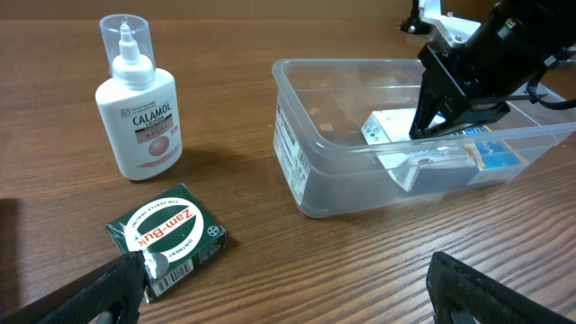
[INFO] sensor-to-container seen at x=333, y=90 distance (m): 0.304
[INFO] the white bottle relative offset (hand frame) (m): left by 0.113; up by 0.017; forward by 0.144
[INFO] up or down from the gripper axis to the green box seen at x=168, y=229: down
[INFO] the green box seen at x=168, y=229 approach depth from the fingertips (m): 0.101
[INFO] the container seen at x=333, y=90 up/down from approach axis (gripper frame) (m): up by 0.006
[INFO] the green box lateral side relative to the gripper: left
